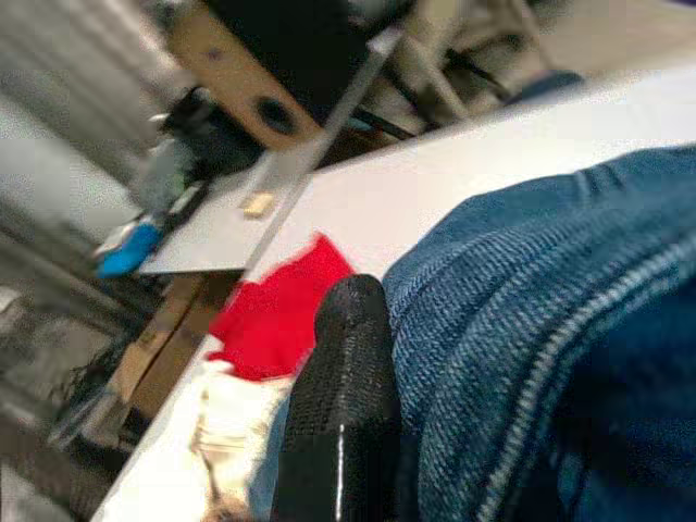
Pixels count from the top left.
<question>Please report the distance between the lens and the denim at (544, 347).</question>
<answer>around 5.7 centimeters</answer>
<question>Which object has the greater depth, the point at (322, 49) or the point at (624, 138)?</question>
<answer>the point at (322, 49)</answer>
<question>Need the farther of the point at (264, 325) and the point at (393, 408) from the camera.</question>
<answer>the point at (264, 325)</answer>
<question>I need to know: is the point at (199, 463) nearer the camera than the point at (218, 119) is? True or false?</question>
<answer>true</answer>
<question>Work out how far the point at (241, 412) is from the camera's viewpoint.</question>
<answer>around 40.2 centimeters</answer>
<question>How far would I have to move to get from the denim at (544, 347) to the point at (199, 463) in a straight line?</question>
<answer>around 40.1 centimeters</answer>
